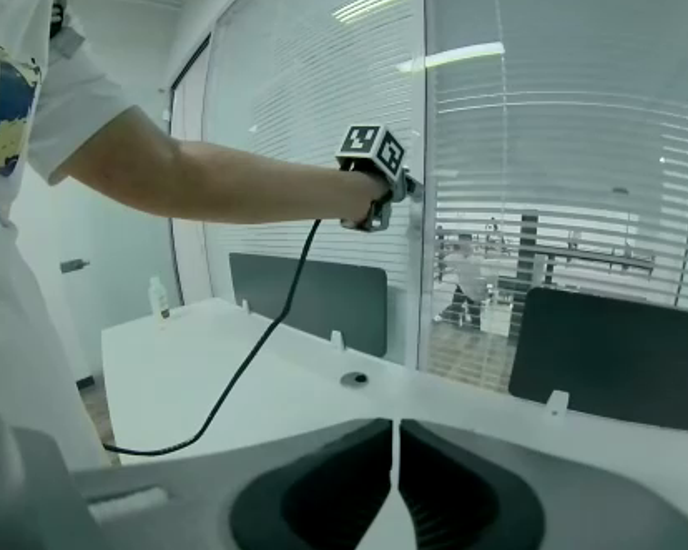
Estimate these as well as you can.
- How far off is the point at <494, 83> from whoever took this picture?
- 37.5 cm
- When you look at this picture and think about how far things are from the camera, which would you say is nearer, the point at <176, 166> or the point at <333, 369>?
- The point at <176, 166>
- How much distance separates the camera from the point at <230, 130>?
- 102.5 cm
